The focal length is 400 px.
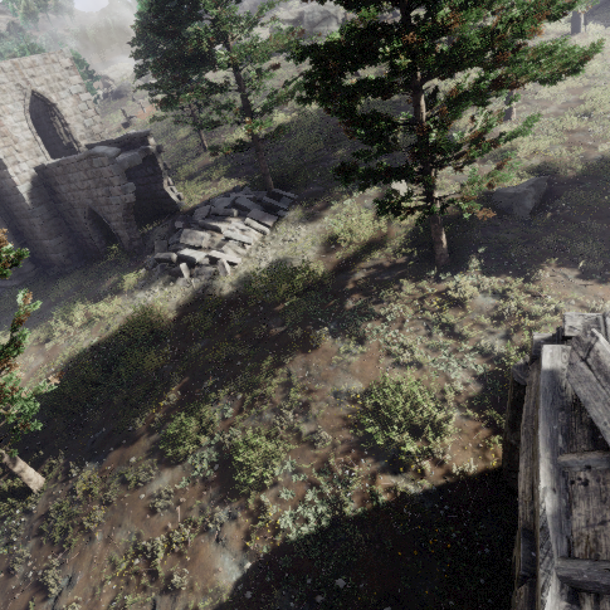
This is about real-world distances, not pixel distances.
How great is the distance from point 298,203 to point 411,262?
6.62m

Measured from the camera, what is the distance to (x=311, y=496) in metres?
7.83

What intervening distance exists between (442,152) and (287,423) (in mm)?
6593

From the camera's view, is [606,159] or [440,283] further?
[606,159]

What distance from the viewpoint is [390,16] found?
142 ft

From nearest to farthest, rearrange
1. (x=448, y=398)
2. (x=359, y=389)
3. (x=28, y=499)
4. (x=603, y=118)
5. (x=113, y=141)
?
(x=448, y=398)
(x=359, y=389)
(x=28, y=499)
(x=603, y=118)
(x=113, y=141)

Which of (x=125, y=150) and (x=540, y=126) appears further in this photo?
(x=125, y=150)

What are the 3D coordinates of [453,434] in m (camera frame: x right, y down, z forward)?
(2.75, 2.40, 8.17)

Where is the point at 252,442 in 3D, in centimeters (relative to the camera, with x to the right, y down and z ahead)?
(-113, 279, 853)

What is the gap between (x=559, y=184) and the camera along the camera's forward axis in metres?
13.5

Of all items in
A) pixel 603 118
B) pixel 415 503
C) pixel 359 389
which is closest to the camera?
pixel 415 503

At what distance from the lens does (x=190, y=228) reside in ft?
54.4

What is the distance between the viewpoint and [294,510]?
7.77m

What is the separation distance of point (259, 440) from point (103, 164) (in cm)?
1302

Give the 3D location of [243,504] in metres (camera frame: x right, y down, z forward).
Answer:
(-1.24, 3.84, 8.10)

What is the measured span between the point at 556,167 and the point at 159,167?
16.4 metres

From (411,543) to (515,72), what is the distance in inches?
371

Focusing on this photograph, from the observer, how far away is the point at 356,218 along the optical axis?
13.6 m

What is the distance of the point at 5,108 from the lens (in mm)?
16380

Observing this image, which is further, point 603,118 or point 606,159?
point 603,118

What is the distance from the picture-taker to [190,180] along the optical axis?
22986 mm

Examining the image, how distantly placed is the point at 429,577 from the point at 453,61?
9378mm

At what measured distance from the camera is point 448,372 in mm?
9125
